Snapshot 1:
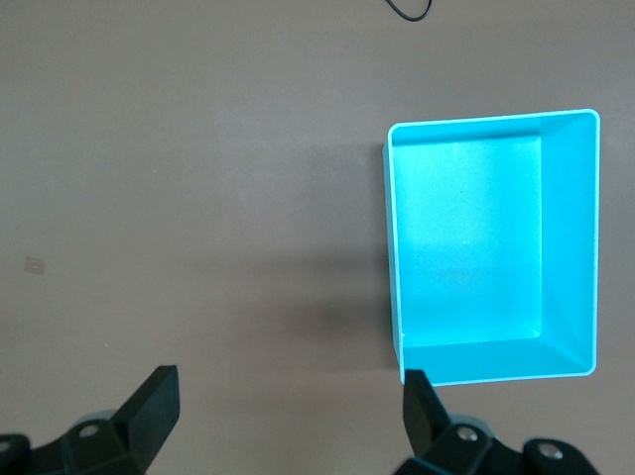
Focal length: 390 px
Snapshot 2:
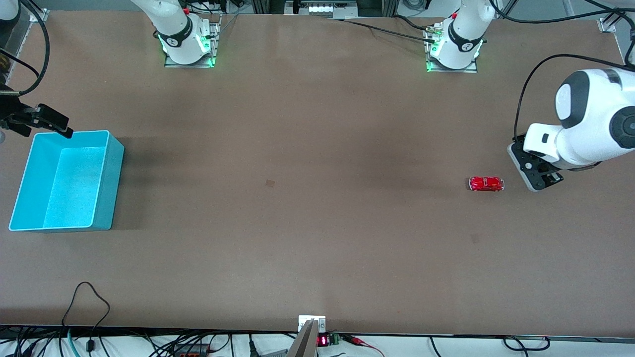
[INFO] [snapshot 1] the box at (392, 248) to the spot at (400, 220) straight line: 6.4 cm.
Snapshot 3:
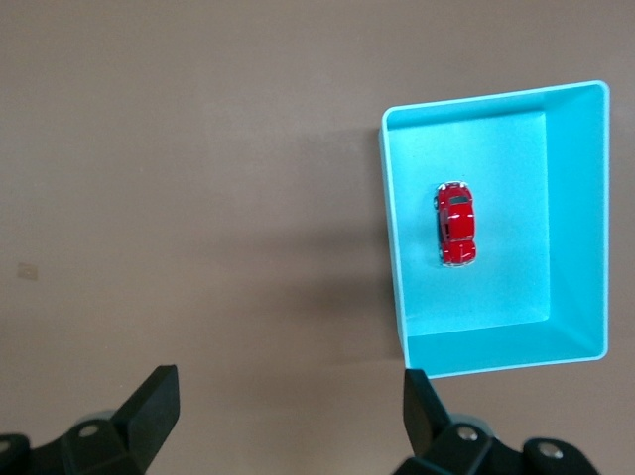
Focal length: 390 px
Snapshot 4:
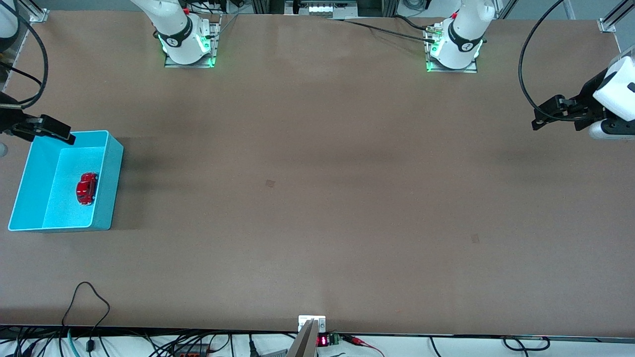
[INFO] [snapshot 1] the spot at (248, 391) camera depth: 57.7 cm.
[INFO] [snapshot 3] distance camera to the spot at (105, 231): 53.5 cm.
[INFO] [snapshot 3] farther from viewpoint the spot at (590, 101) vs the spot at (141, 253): The spot at (141, 253).
